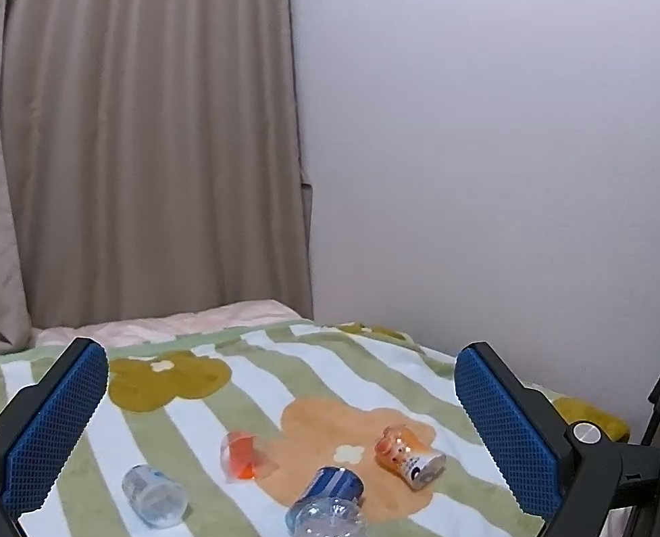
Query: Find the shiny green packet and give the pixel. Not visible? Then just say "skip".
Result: skip
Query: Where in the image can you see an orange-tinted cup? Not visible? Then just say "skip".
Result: (244, 457)
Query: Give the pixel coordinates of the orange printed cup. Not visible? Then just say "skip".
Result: (409, 456)
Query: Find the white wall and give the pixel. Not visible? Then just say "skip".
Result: (486, 80)
